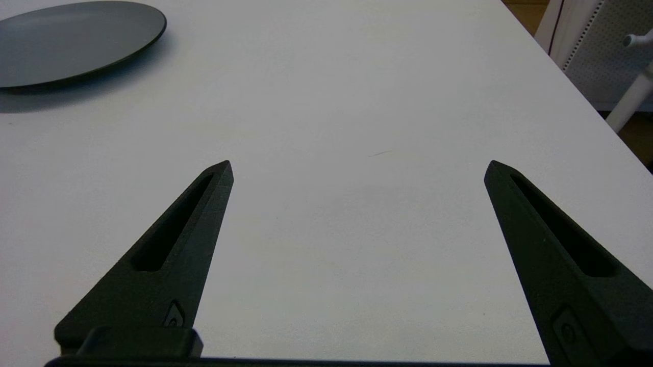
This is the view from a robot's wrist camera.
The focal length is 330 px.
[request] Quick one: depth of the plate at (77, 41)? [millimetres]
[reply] 399 millimetres
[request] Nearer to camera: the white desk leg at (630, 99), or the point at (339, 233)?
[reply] the point at (339, 233)
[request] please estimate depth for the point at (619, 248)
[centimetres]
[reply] 22.9 centimetres
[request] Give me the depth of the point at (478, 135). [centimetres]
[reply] 30.6 centimetres
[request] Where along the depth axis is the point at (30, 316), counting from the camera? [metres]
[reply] 0.195 metres
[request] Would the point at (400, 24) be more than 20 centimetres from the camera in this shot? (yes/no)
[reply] yes
